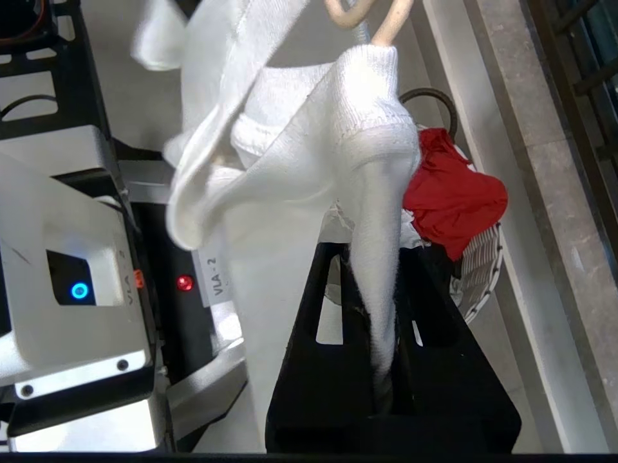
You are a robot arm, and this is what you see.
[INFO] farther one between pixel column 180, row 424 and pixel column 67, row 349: pixel column 180, row 424
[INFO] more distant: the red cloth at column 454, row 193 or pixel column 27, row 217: the red cloth at column 454, row 193
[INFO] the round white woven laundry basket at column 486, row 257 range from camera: 0.71 meters
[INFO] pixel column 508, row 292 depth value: 0.98 meters
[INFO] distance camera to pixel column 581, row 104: 0.77 meters
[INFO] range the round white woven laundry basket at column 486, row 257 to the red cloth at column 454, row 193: 0.14 meters
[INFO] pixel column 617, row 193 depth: 0.74 meters
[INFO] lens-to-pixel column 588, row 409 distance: 0.81 meters
